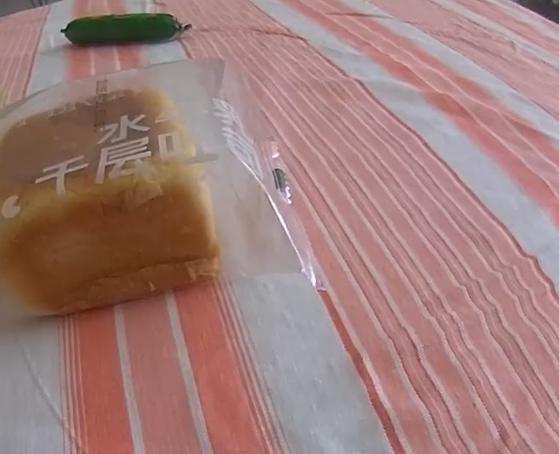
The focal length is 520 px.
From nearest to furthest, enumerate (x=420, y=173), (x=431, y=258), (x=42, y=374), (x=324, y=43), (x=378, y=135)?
(x=42, y=374) → (x=431, y=258) → (x=420, y=173) → (x=378, y=135) → (x=324, y=43)

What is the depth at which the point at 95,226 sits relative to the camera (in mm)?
139

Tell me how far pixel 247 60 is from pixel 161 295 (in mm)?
206

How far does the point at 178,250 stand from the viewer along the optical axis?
153 millimetres

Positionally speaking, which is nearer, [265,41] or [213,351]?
[213,351]

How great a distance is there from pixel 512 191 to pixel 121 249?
0.162 meters

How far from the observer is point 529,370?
13.9 centimetres

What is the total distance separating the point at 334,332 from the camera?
0.149 m

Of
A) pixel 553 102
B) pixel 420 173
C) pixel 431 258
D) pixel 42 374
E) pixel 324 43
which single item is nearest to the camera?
pixel 42 374

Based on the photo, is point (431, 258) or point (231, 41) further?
point (231, 41)

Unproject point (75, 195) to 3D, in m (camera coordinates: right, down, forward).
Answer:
(-0.054, -0.010, 0.133)

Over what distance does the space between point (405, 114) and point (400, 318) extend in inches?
5.62

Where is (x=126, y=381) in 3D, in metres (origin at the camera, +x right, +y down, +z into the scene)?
(-0.042, 0.041, 0.135)

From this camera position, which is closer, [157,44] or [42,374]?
[42,374]

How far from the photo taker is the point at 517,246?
0.183 metres

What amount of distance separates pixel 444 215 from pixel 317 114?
0.092m

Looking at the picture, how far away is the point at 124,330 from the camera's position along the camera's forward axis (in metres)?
0.149

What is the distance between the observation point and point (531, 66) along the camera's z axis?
35.4 cm

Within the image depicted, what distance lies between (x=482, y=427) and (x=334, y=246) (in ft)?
0.260

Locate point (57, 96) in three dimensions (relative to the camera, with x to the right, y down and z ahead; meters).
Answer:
(-0.076, -0.050, 0.170)

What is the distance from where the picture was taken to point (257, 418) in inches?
4.98

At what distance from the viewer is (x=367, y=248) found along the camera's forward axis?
0.178 meters

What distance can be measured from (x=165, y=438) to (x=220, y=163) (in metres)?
0.078
